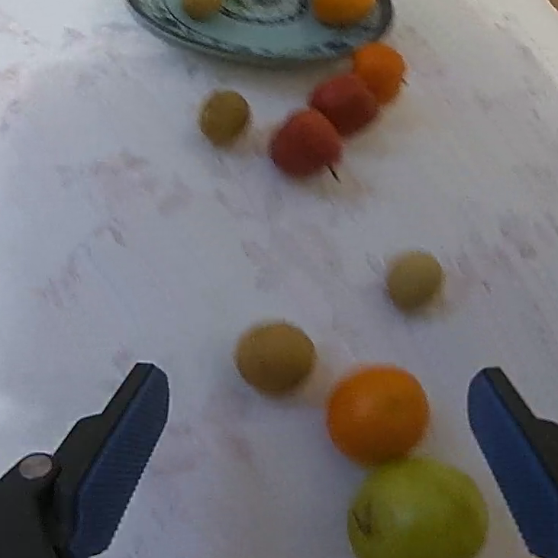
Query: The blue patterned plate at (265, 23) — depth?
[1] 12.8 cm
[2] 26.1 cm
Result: [2] 26.1 cm
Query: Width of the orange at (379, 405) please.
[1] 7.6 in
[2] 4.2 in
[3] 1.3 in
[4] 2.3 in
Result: [3] 1.3 in
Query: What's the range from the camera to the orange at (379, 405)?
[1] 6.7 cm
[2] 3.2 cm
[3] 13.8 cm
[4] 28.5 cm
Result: [3] 13.8 cm
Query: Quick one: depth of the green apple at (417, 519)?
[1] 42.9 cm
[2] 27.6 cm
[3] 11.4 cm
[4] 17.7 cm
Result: [3] 11.4 cm
